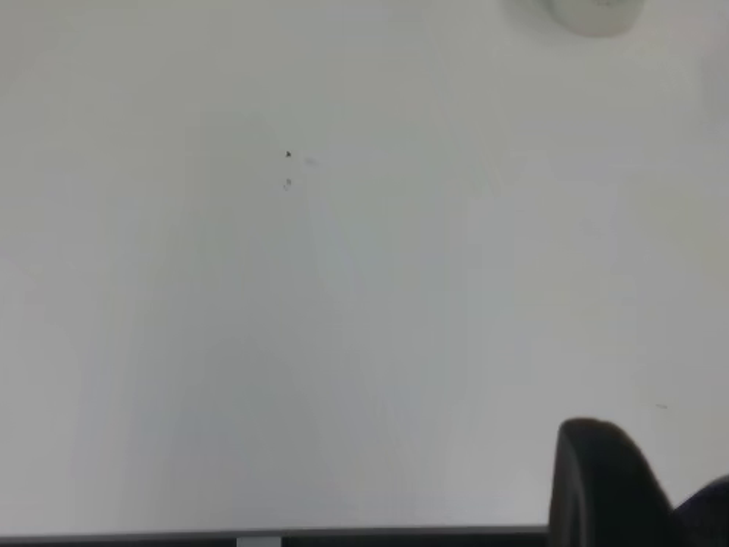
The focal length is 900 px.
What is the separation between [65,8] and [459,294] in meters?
0.343

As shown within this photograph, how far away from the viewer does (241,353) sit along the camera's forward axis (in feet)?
1.647

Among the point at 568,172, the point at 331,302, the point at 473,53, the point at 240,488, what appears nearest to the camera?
the point at 240,488

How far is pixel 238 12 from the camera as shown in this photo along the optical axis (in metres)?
0.621

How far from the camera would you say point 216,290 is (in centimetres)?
52.1

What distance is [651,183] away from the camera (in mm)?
555

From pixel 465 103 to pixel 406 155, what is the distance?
0.056 m

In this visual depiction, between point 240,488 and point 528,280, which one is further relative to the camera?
point 528,280

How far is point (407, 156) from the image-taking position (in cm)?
56.6

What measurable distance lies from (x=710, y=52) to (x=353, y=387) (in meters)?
0.330

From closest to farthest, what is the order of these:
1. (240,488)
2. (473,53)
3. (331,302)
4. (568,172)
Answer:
(240,488), (331,302), (568,172), (473,53)

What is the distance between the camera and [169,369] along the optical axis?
49.7 cm

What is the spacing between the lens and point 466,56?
1.977ft

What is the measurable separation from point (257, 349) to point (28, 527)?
0.148 m

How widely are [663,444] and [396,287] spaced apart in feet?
0.544

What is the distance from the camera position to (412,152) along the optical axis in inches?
22.32

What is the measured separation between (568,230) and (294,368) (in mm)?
183

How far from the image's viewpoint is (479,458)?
1.553ft

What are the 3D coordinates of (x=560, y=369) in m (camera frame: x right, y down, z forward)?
(0.107, 0.053, 0.498)

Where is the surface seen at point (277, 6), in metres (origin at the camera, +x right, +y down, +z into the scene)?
(-0.060, -0.185, 0.623)

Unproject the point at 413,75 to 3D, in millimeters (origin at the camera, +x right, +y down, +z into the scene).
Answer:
(32, -130, 595)

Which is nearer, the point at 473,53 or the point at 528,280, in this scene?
the point at 528,280

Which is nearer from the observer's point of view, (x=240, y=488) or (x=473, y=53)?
(x=240, y=488)
